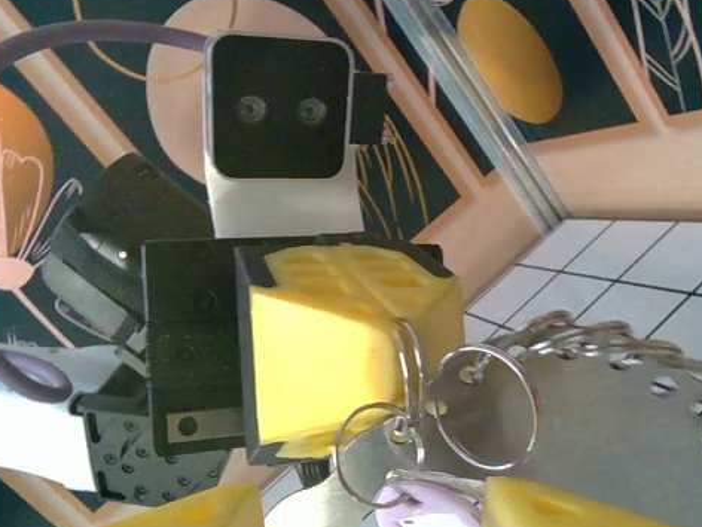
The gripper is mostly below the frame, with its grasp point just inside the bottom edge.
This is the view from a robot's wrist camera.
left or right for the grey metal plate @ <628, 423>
right
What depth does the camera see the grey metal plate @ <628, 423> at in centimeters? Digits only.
11.5
